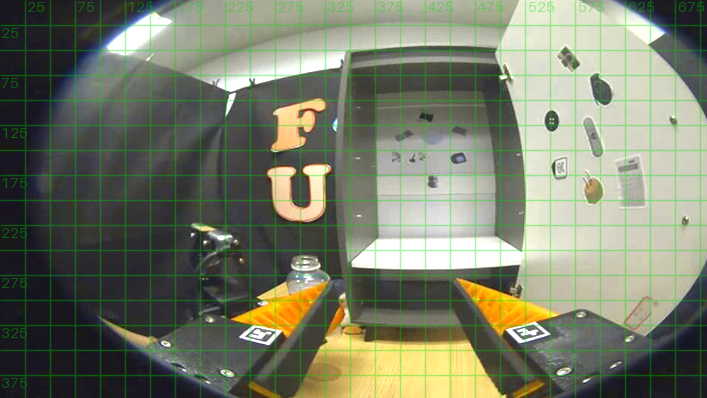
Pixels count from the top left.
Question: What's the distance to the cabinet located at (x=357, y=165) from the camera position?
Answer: 57.7cm

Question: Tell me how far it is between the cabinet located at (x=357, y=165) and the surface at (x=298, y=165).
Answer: 56.6cm

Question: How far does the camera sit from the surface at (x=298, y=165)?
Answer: 107.3cm

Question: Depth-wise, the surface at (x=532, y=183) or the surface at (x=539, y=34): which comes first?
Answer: the surface at (x=539, y=34)

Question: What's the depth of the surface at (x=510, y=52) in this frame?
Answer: 33.8cm

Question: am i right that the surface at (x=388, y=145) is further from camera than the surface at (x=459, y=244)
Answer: yes

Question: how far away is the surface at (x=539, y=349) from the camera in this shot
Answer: 4.6cm

